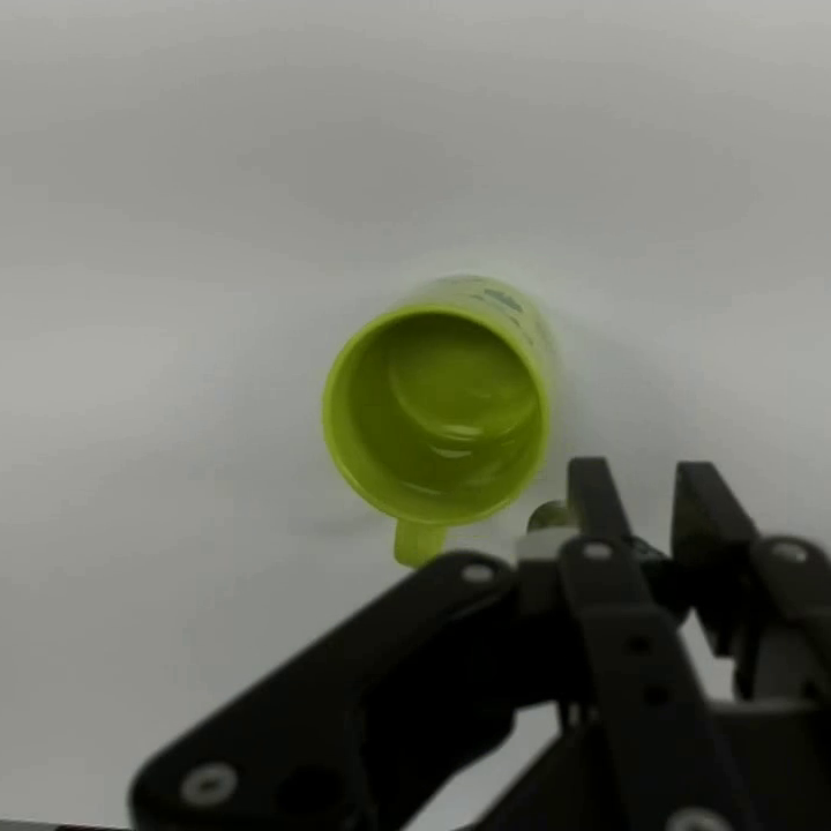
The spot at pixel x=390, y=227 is 0.0 cm above the work surface.
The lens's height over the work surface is 38.5 cm.
